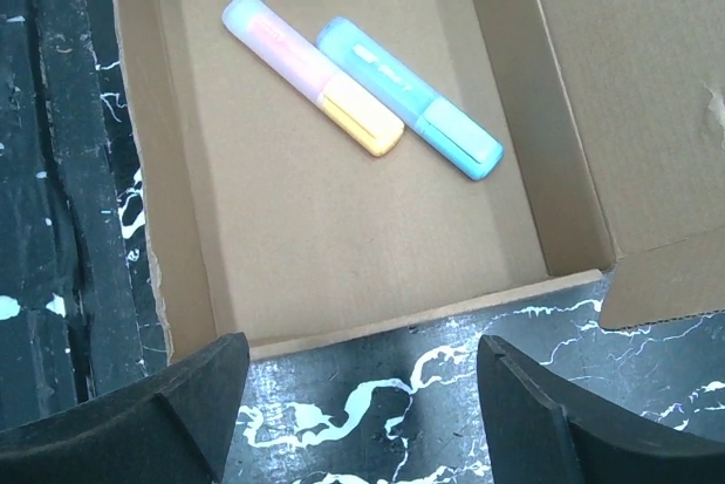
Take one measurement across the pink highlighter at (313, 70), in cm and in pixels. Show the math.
Physical size ~ 2.2 cm
Edge pixels: (298, 89), (326, 57)
Size in the image = sqrt((326 - 298)**2 + (89 - 57)**2) = 43 px
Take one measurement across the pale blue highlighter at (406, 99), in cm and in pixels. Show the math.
Physical size ~ 2.2 cm
Edge pixels: (396, 113), (422, 81)
Size in the image = sqrt((422 - 396)**2 + (113 - 81)**2) = 41 px
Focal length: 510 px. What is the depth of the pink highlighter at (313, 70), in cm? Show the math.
Depth = focal length * physical size / size in the image = 510 * 2.2 / 43 = 26.1 cm
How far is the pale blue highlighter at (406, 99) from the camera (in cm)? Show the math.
Depth = focal length * physical size / size in the image = 510 * 2.2 / 41 = 27.4 cm
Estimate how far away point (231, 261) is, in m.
0.270
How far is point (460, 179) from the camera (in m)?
0.275
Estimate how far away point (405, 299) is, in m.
0.267
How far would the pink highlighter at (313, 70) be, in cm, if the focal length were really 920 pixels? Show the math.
Depth = focal length * physical size / size in the image = 920 * 2.2 / 43 = 47.1 cm
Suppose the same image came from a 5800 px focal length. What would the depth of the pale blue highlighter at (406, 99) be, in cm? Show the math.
Depth = focal length * physical size / size in the image = 5800 * 2.2 / 41 = 311.2 cm
